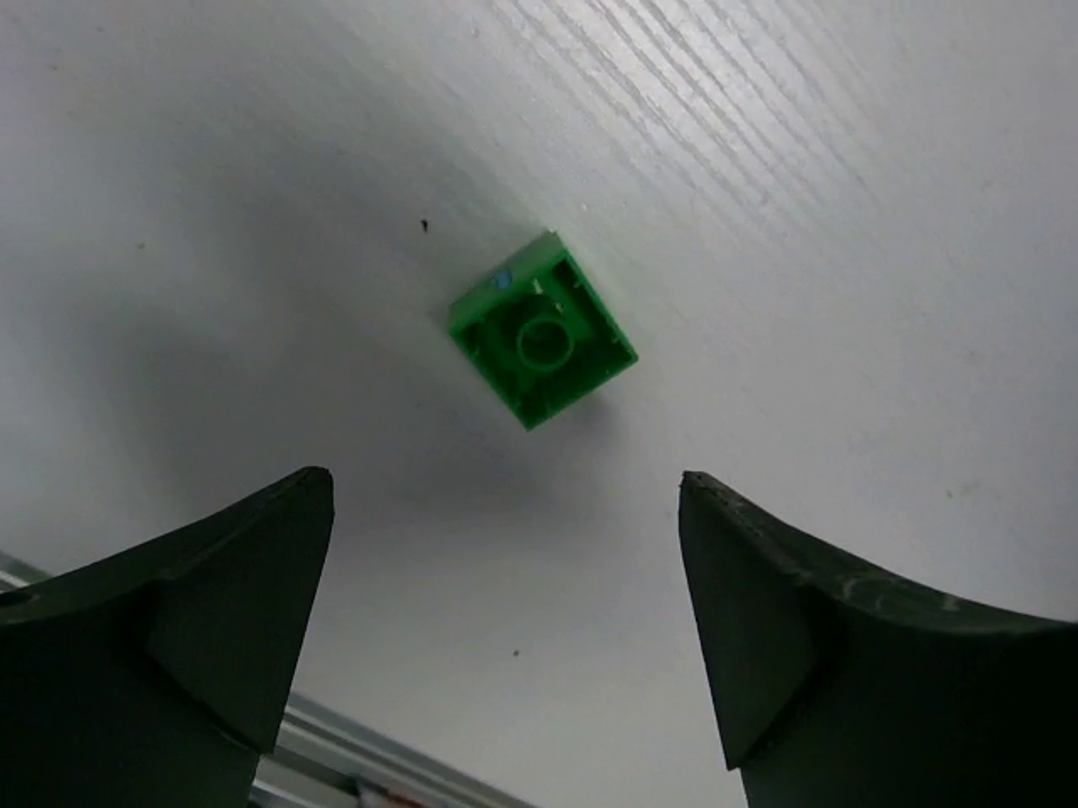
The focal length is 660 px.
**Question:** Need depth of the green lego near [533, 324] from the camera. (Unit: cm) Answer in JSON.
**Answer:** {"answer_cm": 14.8}

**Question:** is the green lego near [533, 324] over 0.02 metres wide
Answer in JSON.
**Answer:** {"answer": true}

